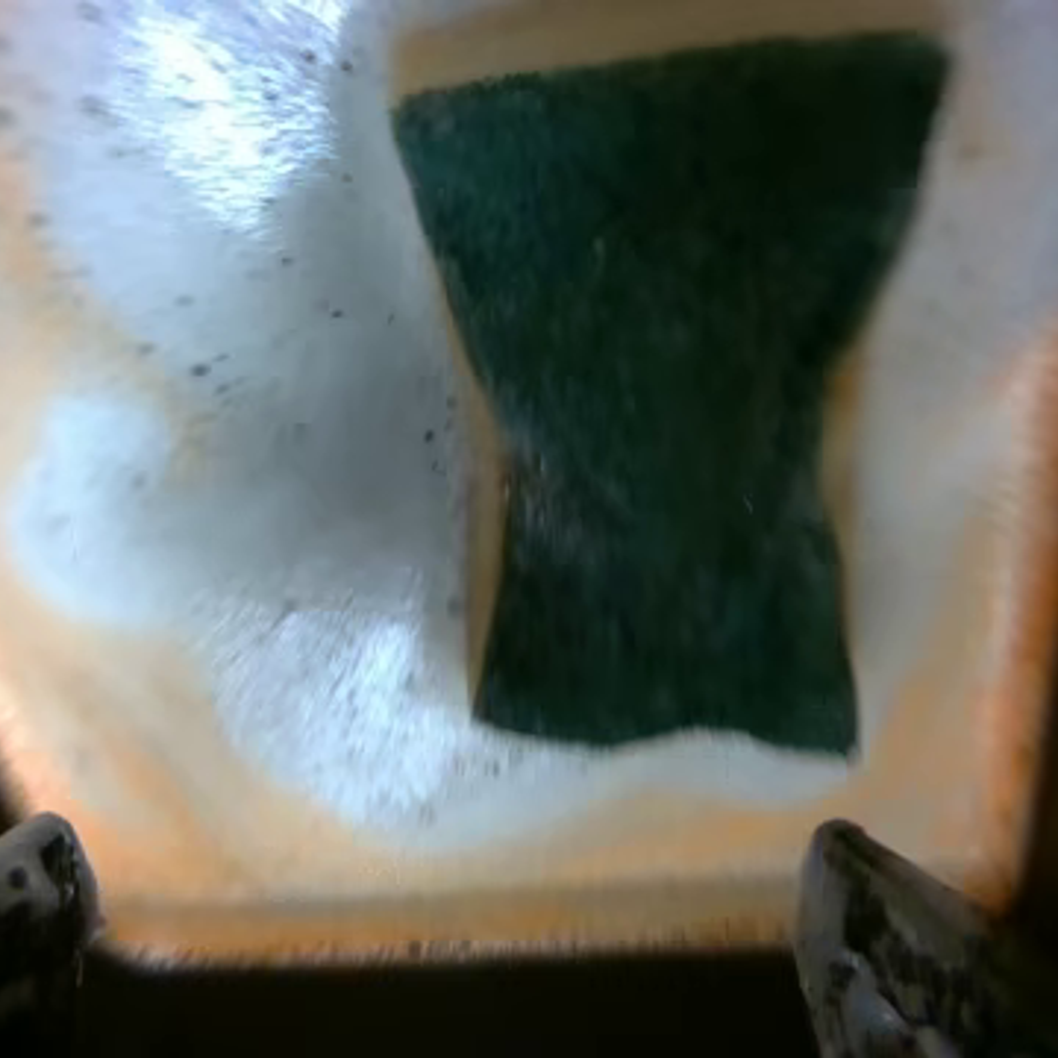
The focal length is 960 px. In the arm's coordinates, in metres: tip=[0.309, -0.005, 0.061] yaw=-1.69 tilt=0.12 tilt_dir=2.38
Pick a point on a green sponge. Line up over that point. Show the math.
Green sponge: pixel (665, 383)
Going straight down, the gripper lands at: (466, 576)
Offset right in the image ≈ 0.023 m
Offset up in the image ≈ 0.035 m
Image right, in the arm's axes = (cos(yaw), sin(yaw)) = (cos(-1.69), sin(-1.69)) = (-0.119, -0.993)
Image up, in the arm's axes = (-sin(yaw), cos(yaw)) = (0.993, -0.119)
Move = offset right × image right + offset up × image up = 0.023 × (-0.119, -0.993) + 0.035 × (0.993, -0.119) = (0.032, -0.027) m
Target = tip + move = (0.309, -0.005) + (0.032, -0.027) = (0.341, -0.032) m
Distance to move = √(0.032² + (-0.027)²) = 0.042 m
Lined up already (within 0.02 m)? 0.042 ≥ 0.02, so no
